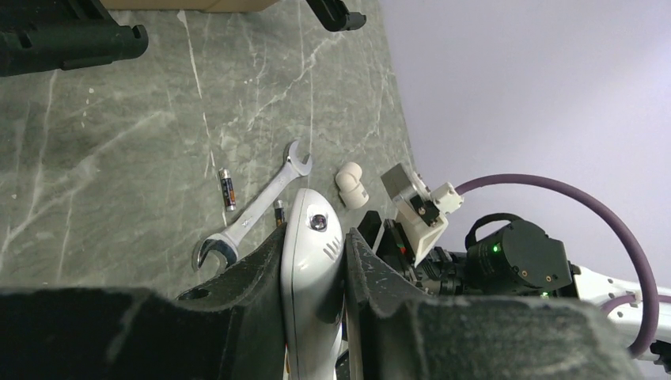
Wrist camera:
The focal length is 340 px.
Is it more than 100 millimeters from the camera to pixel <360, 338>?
nope

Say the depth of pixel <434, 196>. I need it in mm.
Maybe 275 millimeters.

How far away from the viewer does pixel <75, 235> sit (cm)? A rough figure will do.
Looks like 23 centimeters.

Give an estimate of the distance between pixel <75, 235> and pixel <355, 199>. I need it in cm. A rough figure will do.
About 35 centimeters apart.

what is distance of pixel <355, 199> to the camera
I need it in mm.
I'd say 510 millimeters.

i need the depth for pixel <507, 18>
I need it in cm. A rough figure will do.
About 74 centimeters from the camera.

